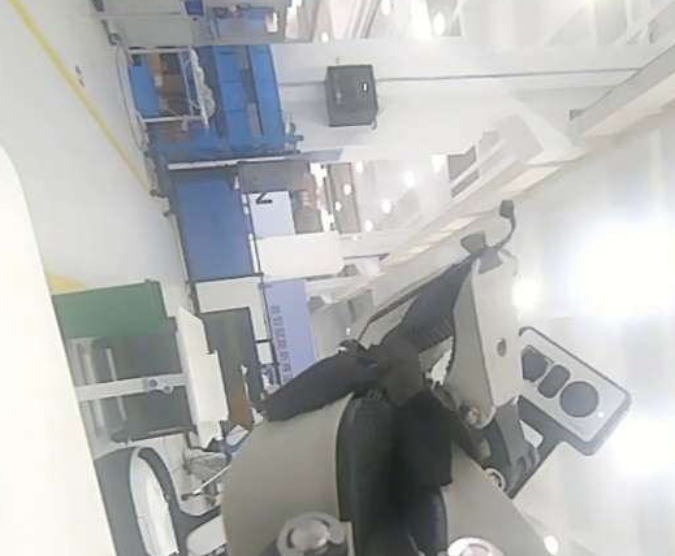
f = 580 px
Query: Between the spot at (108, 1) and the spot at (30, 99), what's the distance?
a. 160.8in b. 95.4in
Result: b. 95.4in
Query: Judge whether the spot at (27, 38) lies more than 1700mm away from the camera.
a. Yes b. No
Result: a. Yes
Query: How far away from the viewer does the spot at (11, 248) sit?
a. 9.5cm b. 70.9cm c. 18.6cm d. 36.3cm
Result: b. 70.9cm
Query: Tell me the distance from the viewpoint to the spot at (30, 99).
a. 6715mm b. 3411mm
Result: b. 3411mm
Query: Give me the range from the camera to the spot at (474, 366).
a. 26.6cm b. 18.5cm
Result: b. 18.5cm
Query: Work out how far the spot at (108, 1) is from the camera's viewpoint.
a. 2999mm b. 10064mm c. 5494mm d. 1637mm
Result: c. 5494mm
